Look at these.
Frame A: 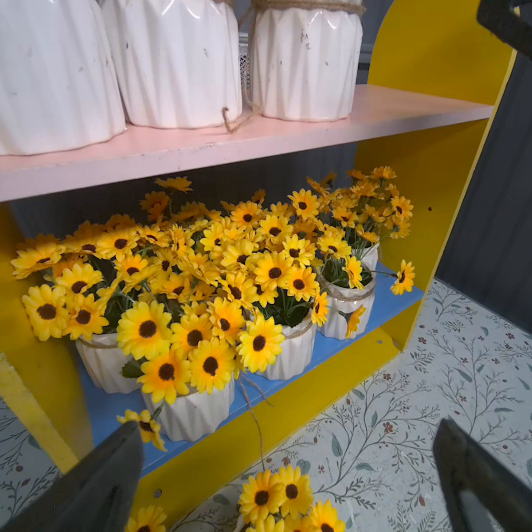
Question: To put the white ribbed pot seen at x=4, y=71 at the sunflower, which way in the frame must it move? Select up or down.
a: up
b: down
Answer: b

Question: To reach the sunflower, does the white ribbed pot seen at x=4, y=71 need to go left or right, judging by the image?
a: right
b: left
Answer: a

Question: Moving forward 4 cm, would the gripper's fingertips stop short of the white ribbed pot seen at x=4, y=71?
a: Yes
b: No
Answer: a

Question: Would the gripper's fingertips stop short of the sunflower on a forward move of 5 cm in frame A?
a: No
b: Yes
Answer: b

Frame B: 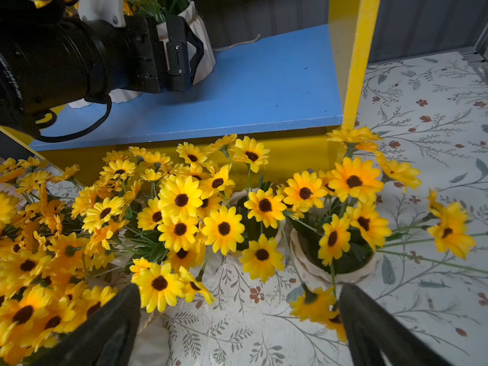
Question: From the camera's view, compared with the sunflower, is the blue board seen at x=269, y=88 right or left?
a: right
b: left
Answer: a

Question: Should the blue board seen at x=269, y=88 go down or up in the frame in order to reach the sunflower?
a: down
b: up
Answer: a

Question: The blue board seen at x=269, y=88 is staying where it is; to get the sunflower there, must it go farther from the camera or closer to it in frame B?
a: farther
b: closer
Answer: a

